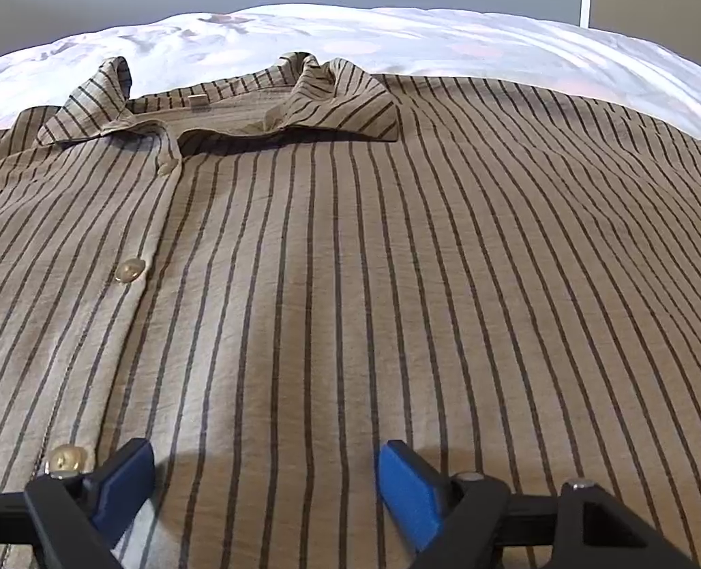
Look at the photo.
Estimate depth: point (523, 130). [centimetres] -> around 35.9 cm
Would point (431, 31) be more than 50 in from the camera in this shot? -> no
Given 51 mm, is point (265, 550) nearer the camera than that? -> no
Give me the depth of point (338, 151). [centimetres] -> around 30.9 cm
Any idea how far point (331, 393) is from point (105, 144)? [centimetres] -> around 28.1 cm
